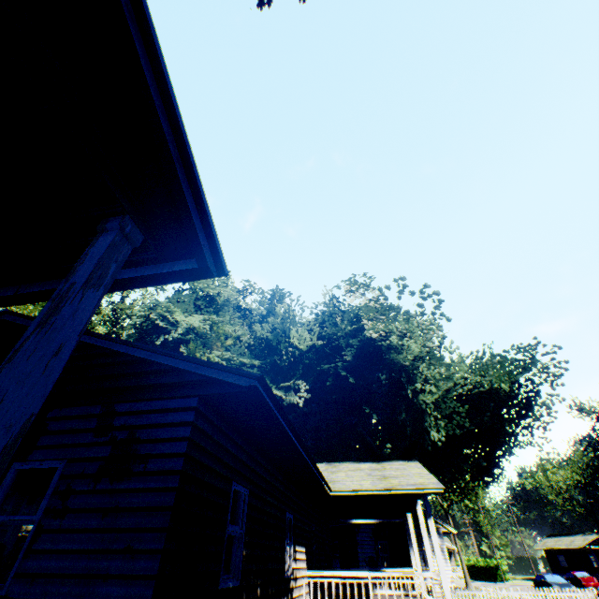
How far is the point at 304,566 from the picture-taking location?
1145cm

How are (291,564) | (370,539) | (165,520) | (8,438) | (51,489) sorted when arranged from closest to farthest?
(8,438), (165,520), (51,489), (291,564), (370,539)

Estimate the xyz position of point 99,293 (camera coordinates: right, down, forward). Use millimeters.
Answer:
(-1430, -44, 2143)

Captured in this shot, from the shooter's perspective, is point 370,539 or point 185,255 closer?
point 185,255

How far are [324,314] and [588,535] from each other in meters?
70.6

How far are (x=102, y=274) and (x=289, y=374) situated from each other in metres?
20.7

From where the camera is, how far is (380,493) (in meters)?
11.8

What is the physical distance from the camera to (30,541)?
167 inches

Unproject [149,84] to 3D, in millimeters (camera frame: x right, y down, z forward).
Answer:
(-1078, -1541, 2148)

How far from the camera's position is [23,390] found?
62.0 inches

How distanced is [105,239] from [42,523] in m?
4.80

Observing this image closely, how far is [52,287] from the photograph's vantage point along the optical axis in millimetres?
3006

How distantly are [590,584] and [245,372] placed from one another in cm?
5537

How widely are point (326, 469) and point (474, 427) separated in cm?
1103

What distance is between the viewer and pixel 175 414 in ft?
16.8

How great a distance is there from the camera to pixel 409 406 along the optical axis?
17.9 metres

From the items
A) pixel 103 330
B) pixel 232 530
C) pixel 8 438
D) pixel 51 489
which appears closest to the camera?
pixel 8 438

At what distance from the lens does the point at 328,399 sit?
81.3 ft

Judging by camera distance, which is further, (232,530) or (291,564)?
(291,564)

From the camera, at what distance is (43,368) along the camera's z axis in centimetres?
169

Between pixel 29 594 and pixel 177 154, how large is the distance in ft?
18.8

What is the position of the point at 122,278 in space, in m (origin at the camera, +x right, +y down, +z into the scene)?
(-1.71, -0.20, 2.89)

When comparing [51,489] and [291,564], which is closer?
[51,489]
